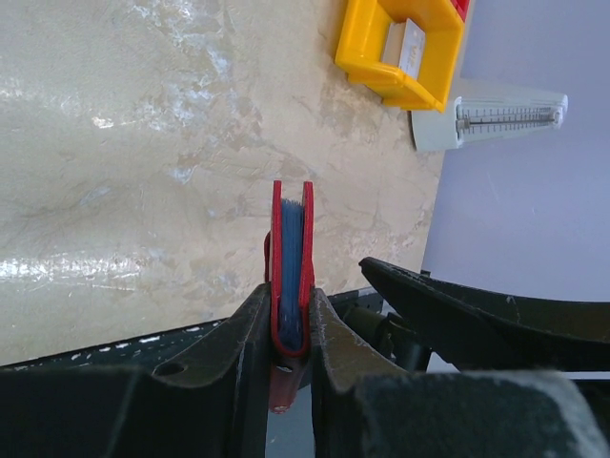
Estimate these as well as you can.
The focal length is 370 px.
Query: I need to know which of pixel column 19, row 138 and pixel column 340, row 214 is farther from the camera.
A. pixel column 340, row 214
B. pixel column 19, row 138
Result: A
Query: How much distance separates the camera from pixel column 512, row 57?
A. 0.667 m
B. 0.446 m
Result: A
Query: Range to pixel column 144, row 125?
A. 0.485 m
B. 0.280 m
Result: B
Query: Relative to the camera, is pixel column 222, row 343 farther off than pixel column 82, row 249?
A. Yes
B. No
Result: B
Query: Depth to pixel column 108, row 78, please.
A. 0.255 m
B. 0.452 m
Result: A
